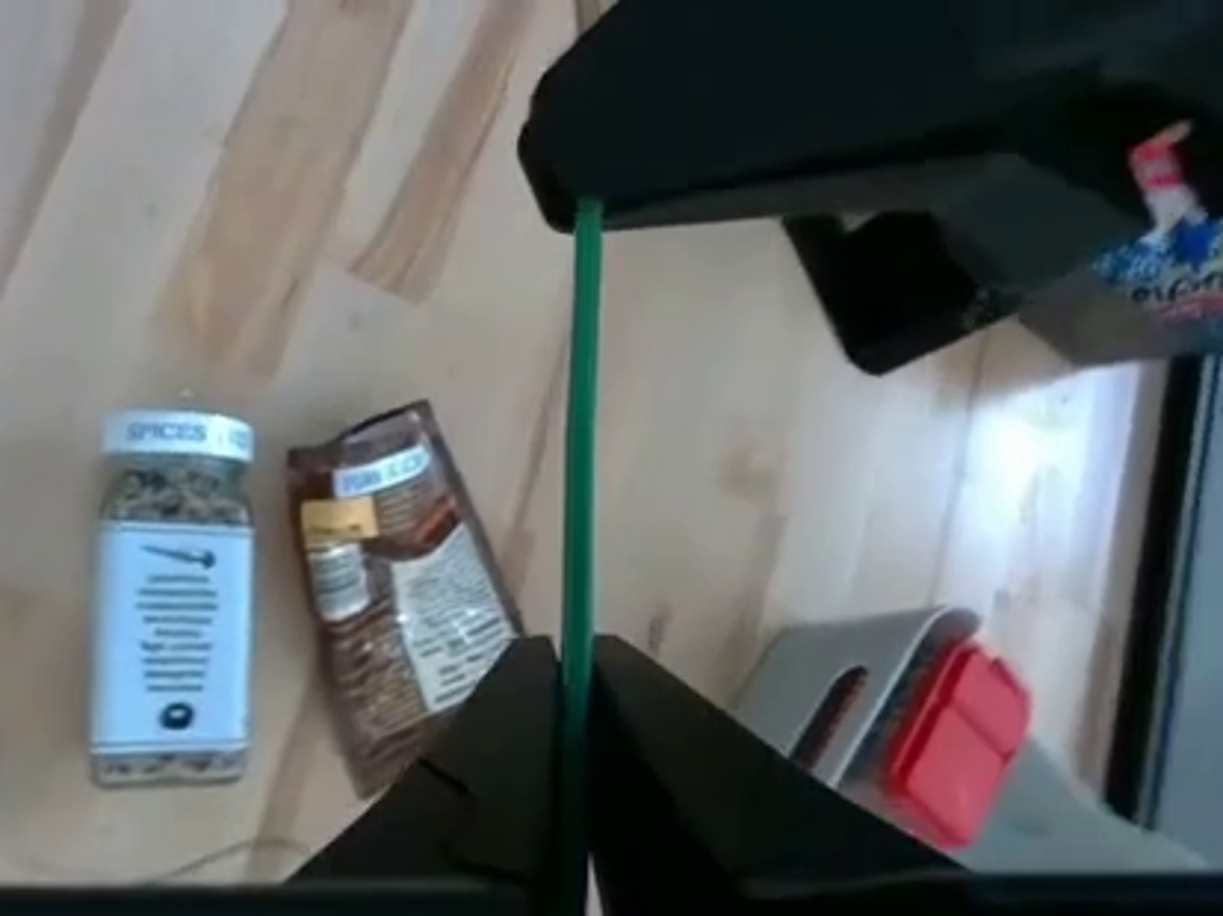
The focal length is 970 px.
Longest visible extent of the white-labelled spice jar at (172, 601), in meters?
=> Maybe 0.104 meters.
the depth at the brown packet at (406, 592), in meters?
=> About 0.327 meters from the camera.
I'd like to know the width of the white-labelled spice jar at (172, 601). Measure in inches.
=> Best guess: 1.7 inches.
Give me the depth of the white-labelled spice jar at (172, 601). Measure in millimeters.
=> About 270 millimeters from the camera.
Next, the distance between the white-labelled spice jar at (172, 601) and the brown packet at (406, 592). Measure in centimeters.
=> Somewhere around 8.3 centimeters.
